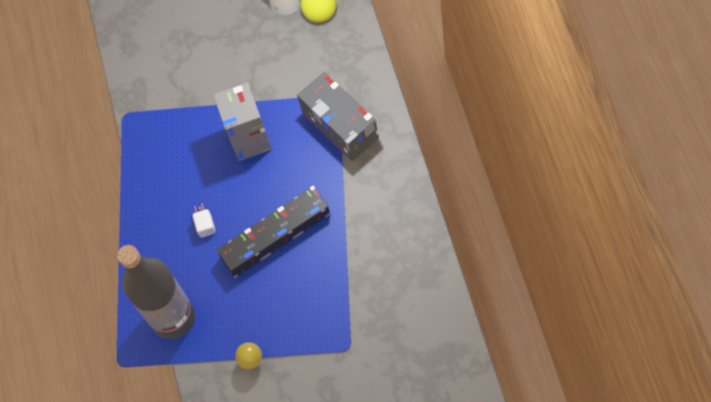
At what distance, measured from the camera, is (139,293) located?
2048 mm

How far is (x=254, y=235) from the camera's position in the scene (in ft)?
7.386

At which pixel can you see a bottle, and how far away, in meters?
(156, 294), 2.057 meters

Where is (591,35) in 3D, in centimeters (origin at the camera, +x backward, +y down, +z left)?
(-326.3, -40.0, -57.0)

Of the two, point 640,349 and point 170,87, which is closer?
point 640,349

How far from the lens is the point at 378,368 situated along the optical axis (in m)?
2.184

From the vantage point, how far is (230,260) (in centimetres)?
223.8

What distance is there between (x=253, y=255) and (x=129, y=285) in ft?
0.860

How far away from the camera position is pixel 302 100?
2.299m

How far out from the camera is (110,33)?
247.8cm

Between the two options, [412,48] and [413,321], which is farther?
[412,48]

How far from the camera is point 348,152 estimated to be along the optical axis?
230.0 centimetres

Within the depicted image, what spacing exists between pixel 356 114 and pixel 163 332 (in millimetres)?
484

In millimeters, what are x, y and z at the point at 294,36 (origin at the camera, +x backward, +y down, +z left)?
(-2437, -297, 110)

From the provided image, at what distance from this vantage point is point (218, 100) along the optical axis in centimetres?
225.2

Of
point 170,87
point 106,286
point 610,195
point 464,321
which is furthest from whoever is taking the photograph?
point 106,286

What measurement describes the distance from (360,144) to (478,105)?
2.273ft

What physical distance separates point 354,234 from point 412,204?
11.1cm

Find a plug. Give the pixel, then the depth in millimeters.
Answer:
(204,222), 2277 millimeters
